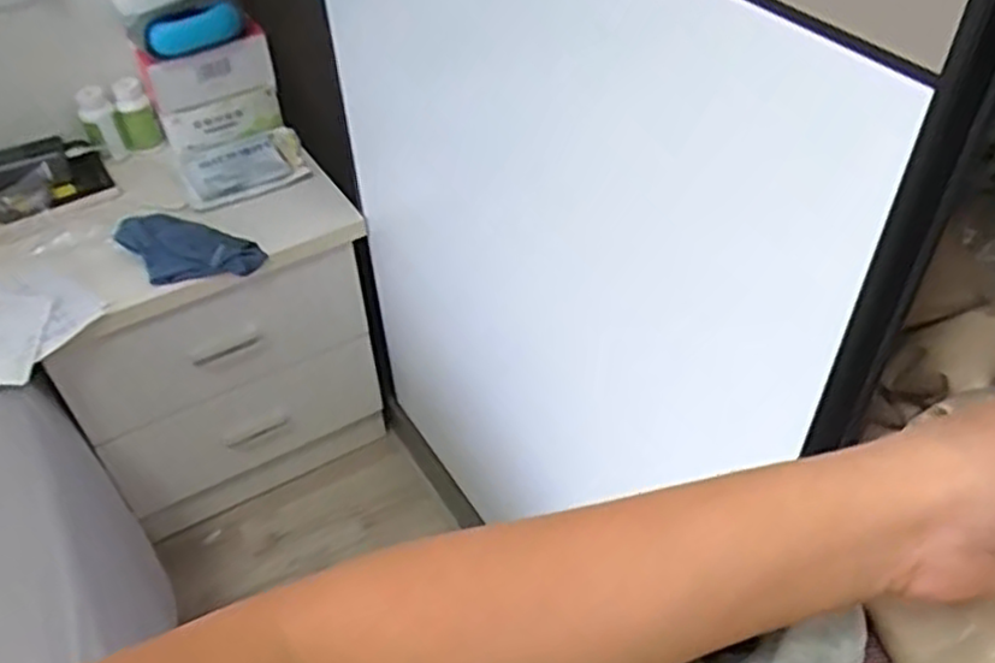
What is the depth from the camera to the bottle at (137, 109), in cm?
127.9
